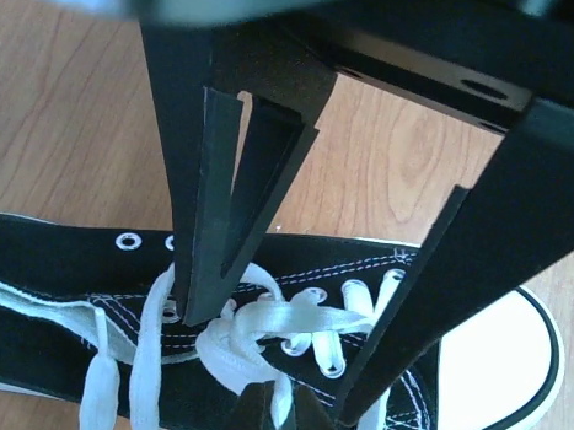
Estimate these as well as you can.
<question>How much more remote from the camera is the spot at column 140, row 139 than the spot at column 552, row 140?</question>
<answer>~16.3 cm</answer>
<question>Pick the farther one: the spot at column 472, row 9 or the spot at column 133, row 274.</question>
<answer>the spot at column 133, row 274</answer>
<question>Judging from the image, how far is the spot at column 472, row 9 from the spot at column 14, row 371?</question>
<answer>~17.2 cm</answer>
<question>Please give distance of the spot at column 409, row 329 from the spot at column 140, row 139.</question>
<answer>~17.7 cm</answer>
<question>From where this photo was taken, how far away is the spot at column 14, row 371?</question>
<answer>~16.0 cm</answer>
